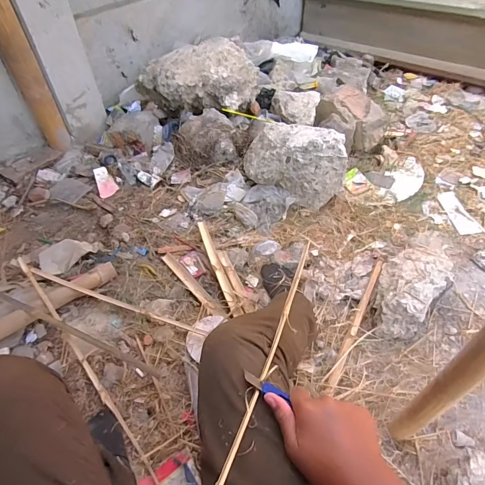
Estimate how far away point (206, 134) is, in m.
1.308
